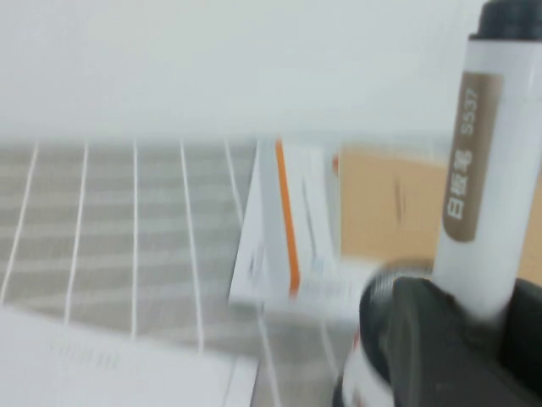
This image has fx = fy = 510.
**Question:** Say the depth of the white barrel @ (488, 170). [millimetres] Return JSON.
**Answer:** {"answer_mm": 99}

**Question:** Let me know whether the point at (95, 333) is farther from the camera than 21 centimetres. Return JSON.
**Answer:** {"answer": true}

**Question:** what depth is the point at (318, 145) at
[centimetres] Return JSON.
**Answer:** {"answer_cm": 60.7}

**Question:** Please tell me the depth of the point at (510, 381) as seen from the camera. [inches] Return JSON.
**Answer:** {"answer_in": 2.6}

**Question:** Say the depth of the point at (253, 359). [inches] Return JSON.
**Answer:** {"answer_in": 15.6}

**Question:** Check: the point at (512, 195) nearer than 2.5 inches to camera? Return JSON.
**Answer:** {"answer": false}

